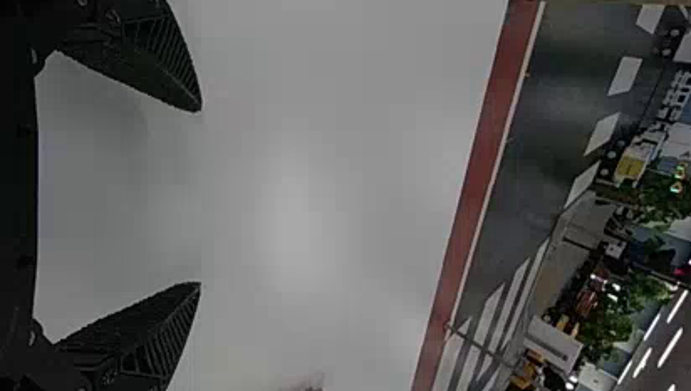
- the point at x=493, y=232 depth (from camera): 3.5 m.
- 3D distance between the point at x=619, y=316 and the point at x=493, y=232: 8.4 m.
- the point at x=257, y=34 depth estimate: 0.2 m.
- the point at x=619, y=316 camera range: 9.2 m.
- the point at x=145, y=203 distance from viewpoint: 0.2 m.
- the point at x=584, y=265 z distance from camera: 9.8 m.
